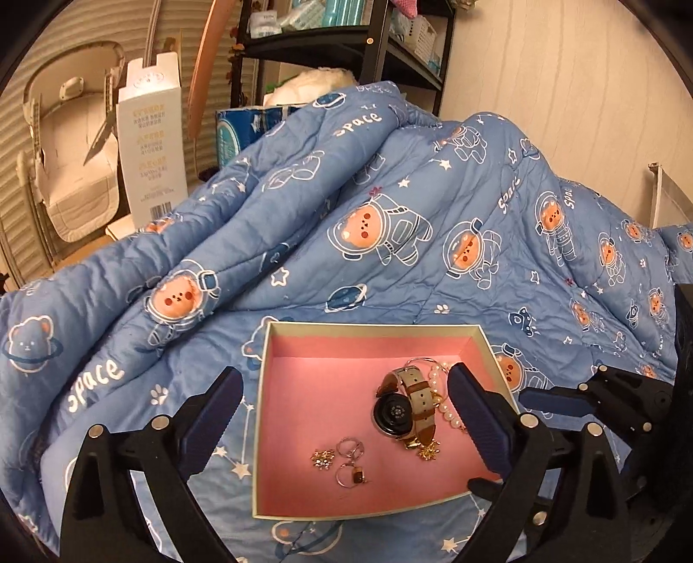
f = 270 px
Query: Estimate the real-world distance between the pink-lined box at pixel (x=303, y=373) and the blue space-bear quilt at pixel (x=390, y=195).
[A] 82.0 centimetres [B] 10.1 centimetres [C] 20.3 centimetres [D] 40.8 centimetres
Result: C
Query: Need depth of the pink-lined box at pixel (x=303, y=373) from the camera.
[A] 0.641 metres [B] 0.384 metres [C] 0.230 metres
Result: C
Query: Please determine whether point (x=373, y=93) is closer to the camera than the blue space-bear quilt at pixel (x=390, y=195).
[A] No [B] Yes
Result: A
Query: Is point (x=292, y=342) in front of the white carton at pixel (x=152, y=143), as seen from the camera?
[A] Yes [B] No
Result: A
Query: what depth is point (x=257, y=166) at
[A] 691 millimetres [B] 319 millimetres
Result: B
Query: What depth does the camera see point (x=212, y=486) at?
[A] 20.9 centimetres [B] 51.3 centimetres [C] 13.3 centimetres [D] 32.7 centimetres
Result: C
